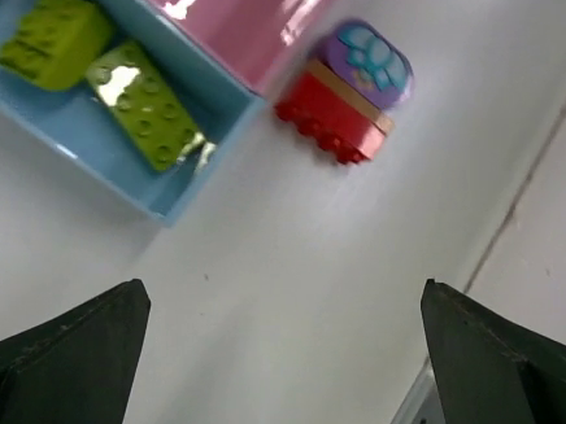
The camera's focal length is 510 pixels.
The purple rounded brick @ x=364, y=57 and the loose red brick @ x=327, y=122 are 4.6 cm apart.
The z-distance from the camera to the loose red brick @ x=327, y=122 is 29.7 cm.
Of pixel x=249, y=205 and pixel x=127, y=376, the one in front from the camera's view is pixel x=127, y=376.
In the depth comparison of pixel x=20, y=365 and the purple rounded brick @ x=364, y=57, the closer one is pixel x=20, y=365.
